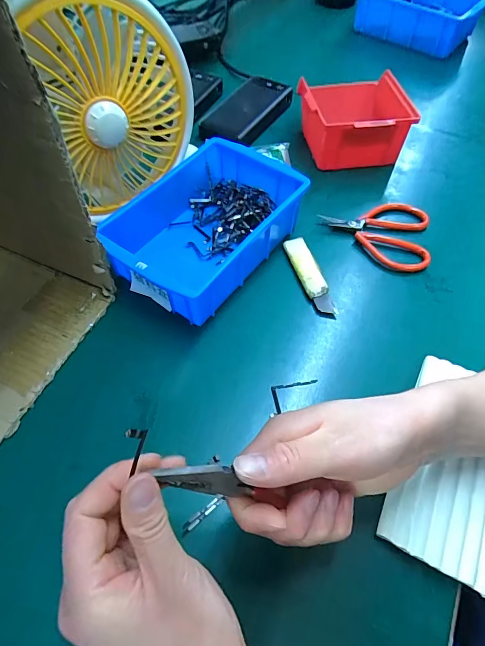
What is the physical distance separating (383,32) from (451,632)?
0.859 meters

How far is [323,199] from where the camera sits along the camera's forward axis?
49.4 cm

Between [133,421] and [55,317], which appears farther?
[55,317]

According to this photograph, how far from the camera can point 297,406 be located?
35.5cm

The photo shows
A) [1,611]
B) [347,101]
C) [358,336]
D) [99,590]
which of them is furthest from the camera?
[347,101]

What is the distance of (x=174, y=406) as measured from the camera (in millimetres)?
353

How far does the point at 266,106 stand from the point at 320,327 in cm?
36.2

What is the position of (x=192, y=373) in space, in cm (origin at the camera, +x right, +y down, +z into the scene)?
(-4.7, 4.7, 37.1)

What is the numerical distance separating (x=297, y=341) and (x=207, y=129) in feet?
1.166

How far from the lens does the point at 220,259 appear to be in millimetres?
435

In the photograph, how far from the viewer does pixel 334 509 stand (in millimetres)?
231

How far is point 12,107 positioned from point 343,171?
402 millimetres

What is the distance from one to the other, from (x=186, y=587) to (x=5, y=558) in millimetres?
199

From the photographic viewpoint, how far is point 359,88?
0.560 metres

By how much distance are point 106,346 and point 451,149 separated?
533 millimetres

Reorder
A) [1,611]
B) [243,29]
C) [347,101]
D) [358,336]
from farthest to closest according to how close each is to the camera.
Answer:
[243,29], [347,101], [358,336], [1,611]

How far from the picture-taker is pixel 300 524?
0.710 ft

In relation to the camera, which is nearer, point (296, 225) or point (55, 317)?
point (55, 317)

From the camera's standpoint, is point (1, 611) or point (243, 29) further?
point (243, 29)

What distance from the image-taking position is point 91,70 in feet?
1.123

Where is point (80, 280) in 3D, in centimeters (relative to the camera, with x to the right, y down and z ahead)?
(-17.1, -4.5, 41.8)

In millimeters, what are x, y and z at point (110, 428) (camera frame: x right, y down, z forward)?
(-114, 91, 343)

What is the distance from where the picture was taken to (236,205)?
1.503 ft
